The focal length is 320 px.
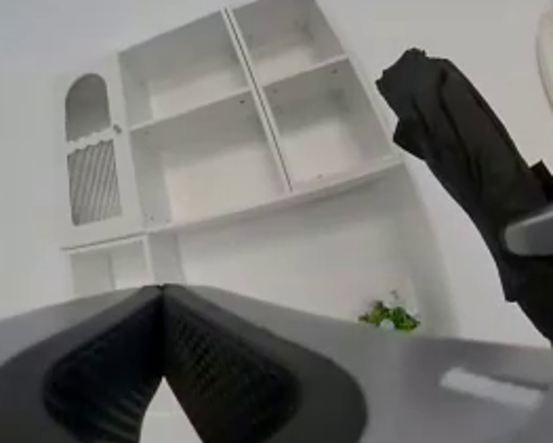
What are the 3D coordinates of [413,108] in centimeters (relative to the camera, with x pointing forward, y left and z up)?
(22.6, -10.2, 7.6)

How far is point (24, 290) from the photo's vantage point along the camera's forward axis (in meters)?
1.101

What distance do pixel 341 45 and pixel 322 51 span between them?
0.212 m

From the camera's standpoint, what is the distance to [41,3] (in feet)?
4.044

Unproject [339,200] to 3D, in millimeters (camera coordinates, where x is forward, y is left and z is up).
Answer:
(1058, -200, 63)

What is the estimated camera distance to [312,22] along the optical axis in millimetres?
996

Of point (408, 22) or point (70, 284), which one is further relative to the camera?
point (408, 22)

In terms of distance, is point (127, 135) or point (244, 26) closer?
point (127, 135)

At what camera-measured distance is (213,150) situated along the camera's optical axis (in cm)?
108.7

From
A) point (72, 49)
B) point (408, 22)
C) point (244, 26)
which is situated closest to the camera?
point (244, 26)

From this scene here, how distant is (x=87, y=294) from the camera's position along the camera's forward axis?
2.901 ft

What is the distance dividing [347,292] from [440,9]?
1.075m

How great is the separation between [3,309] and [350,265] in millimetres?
1428

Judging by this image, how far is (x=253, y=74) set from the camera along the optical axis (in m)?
0.846

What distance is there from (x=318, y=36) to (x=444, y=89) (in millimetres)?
955

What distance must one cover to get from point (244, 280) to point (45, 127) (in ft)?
3.659

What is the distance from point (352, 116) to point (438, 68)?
2.759 feet

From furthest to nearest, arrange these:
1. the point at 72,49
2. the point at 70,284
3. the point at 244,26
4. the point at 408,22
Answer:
the point at 72,49 → the point at 408,22 → the point at 244,26 → the point at 70,284

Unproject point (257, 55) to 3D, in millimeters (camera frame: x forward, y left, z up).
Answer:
(1108, 43, 620)

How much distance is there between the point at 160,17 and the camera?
1145 millimetres

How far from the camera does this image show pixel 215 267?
1066 mm

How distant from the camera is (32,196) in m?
1.123

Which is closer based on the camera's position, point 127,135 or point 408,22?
point 127,135
